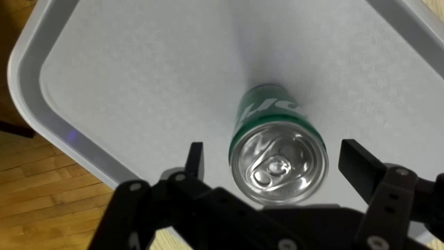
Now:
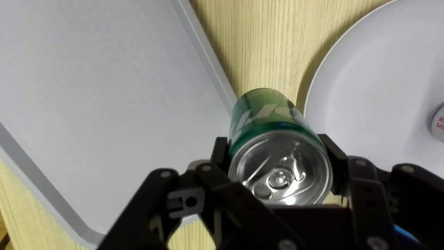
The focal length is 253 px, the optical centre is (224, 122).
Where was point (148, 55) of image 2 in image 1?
[303, 38]
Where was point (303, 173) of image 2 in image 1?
moved
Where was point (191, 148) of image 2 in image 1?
[391, 142]
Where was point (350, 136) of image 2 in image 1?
out of view
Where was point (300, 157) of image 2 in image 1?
moved
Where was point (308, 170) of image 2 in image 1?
moved
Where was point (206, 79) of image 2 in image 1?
[395, 38]
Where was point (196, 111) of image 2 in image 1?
[387, 89]
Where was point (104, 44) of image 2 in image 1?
[245, 48]
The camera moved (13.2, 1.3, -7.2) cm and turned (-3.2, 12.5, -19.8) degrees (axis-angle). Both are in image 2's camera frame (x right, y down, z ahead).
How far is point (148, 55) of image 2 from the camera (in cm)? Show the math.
Same point in image 1: (303, 38)
Lens distortion: small
With the camera's turn undone = (303, 38) rotated by (3.2, -12.5, 19.8) degrees = (272, 49)
Shift in x = 272 - 148 = 124 px
Pixels from centre = 272 - 224 = 48 px
Depth = (focal length * move right - pixels from centre * move ahead) / shift = (253 * 13.2 - 48 * (-7.2)) / 124 = (3339.6 - (-345.6)) / 124 = 3685.2 / 124 = 29.7 cm
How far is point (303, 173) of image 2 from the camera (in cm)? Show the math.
Same point in image 1: it moved, so can't triangulate
Estimated depth ≈ 13.6 cm
